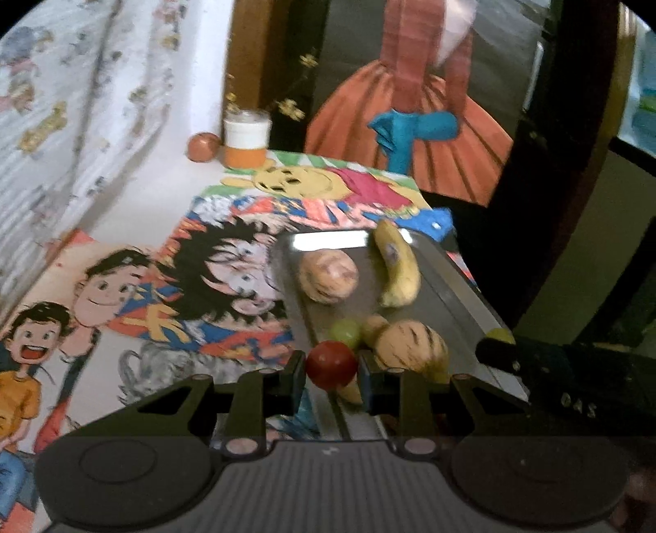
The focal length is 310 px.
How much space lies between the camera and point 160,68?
0.32 metres

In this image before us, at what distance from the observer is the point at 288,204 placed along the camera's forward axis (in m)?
0.41

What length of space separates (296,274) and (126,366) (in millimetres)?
184

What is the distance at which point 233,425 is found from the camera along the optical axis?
2.66 inches

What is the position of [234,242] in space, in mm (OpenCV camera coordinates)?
(-113, -49, 342)

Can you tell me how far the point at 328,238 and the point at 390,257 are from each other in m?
0.08

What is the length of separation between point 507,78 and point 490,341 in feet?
2.81

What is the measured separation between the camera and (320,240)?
358 millimetres

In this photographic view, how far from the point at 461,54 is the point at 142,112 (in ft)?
2.56

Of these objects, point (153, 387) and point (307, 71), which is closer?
point (153, 387)

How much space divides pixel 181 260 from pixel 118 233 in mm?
119

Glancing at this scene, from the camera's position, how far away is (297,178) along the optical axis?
1.724 ft

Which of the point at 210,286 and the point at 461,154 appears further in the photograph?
the point at 461,154

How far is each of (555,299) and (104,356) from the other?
3.176ft

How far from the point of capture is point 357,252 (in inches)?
14.14

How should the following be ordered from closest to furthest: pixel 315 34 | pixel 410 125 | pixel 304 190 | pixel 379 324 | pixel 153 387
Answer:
pixel 153 387
pixel 379 324
pixel 304 190
pixel 315 34
pixel 410 125

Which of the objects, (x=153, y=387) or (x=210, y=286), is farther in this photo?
(x=210, y=286)

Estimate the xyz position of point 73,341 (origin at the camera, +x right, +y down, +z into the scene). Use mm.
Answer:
(-223, 51, 190)

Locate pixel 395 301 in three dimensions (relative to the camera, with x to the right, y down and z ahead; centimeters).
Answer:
(6.0, 1.6, 27.9)

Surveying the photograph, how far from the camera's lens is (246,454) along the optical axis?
0.06 meters

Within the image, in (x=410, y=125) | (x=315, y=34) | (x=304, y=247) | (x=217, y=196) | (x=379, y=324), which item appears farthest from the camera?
(x=410, y=125)

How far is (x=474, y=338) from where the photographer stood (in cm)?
27.1

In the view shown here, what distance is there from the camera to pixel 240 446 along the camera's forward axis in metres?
0.06
